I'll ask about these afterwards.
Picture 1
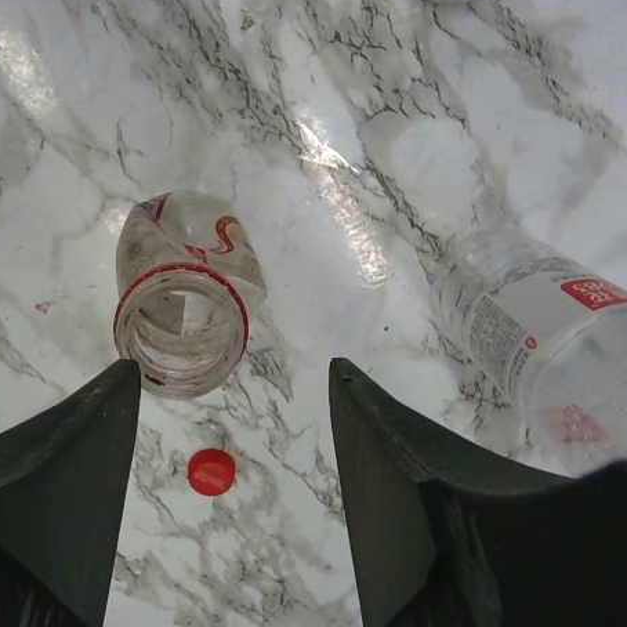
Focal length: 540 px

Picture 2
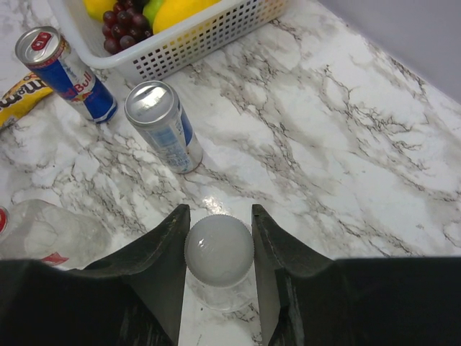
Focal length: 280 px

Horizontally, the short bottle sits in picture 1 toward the right.
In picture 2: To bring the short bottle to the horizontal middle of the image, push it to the right.
